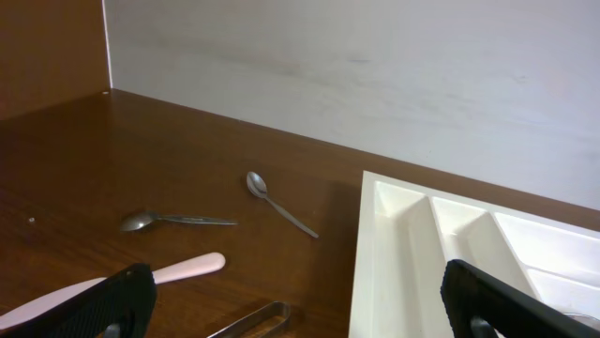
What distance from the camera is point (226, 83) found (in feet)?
2.066

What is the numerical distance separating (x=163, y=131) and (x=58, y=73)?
251mm

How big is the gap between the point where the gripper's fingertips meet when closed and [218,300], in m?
0.215

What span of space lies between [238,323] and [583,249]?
0.441m

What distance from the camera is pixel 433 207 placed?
1.245ft

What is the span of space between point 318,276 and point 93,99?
1.976 ft

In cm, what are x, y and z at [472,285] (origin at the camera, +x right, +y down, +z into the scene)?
(4.5, 3.1, 8.0)

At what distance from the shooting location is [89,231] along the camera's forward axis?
0.321 metres

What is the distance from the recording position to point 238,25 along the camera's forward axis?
0.574m

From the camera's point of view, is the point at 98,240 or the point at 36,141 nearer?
the point at 98,240

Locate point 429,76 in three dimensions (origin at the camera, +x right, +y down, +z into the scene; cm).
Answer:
(22.2, -16.1, 52.2)

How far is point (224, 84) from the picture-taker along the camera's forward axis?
63.2 cm

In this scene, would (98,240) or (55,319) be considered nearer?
(55,319)

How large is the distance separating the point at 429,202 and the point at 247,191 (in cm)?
24.7

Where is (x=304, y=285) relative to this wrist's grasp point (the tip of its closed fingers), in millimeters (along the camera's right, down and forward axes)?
(4, 84, 212)

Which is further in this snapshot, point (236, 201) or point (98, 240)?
point (236, 201)

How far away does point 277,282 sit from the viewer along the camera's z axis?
0.306m

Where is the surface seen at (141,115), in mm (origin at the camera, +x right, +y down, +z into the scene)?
(-315, -108, 596)

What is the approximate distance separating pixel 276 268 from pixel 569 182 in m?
0.556

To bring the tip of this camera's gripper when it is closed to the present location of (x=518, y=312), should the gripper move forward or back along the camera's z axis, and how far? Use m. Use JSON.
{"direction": "back", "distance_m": 0.031}

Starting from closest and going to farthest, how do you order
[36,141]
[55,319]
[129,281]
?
[55,319] < [129,281] < [36,141]

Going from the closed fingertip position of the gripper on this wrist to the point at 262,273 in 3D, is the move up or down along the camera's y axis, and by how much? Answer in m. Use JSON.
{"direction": "down", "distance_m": 0.073}

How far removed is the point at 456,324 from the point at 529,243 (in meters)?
0.411

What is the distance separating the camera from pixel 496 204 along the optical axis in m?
0.518

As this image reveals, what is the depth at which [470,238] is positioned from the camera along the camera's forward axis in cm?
40.3

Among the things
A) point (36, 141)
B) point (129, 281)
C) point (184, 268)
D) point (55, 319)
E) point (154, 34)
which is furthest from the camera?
point (154, 34)

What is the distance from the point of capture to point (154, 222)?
348mm
